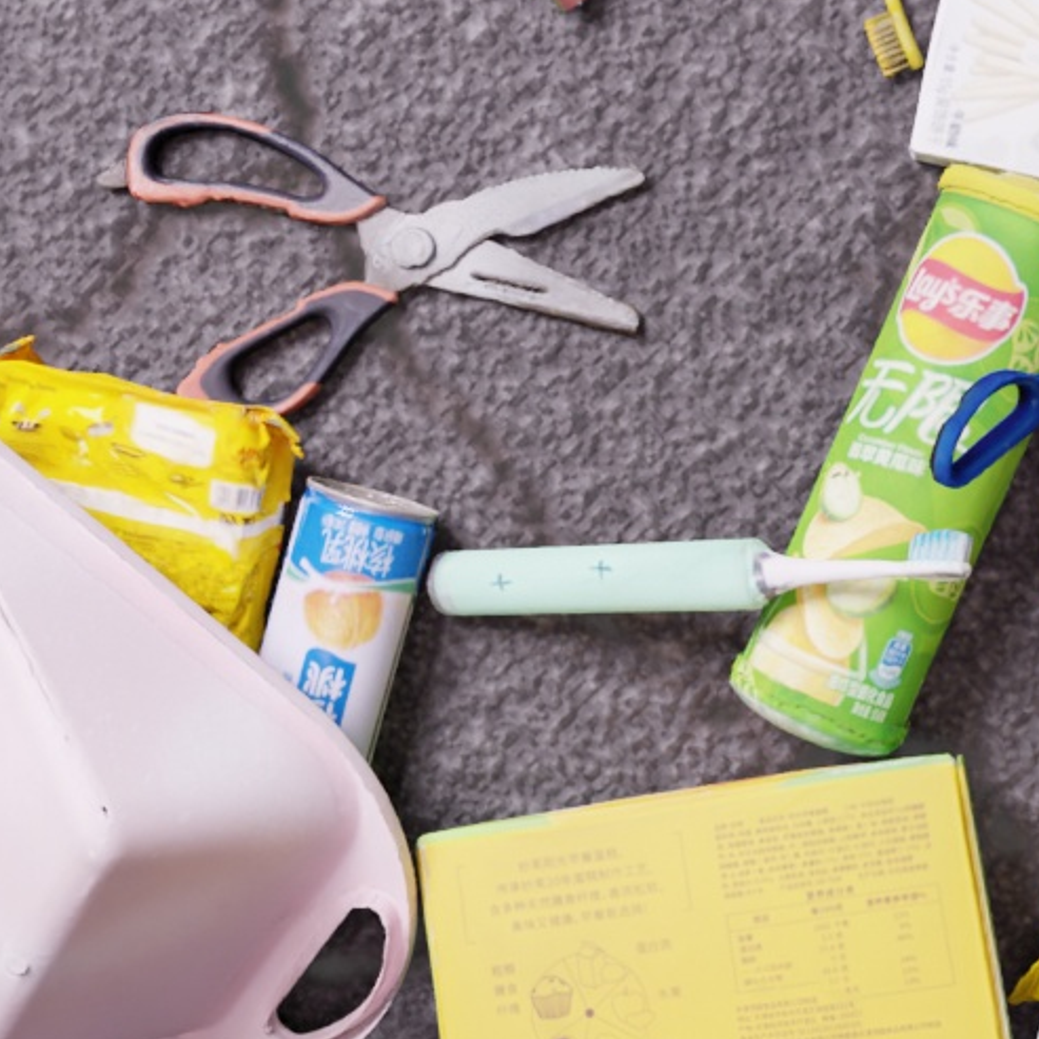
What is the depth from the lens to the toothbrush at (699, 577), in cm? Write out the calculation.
Edge pixels: (428, 581), (970, 570)
Actual span across the line of sight ≈ 20.1 cm
Span in pixels = √((970 - 428)² + (581 - 570)²) = 542 px
Focal length ≈ 1930 px
Depth = focal length · actual span / span in pixels = 1930 · 20.1 / 542 = 71.6 cm
